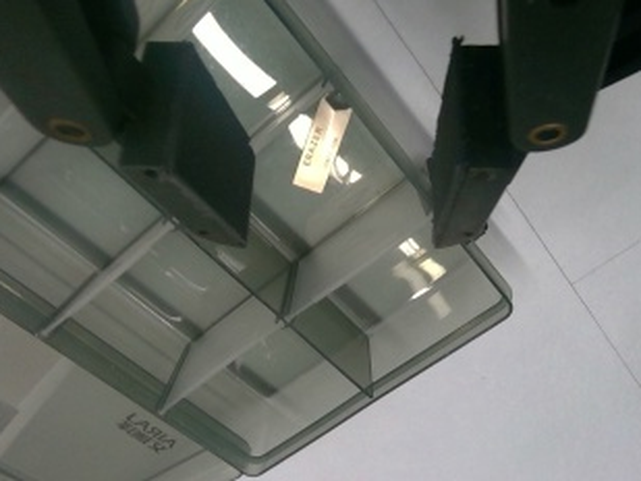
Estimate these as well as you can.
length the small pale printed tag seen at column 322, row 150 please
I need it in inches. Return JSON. {"estimate_in": 1.3}
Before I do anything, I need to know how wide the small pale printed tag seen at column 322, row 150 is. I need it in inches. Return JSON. {"estimate_in": 0.5}
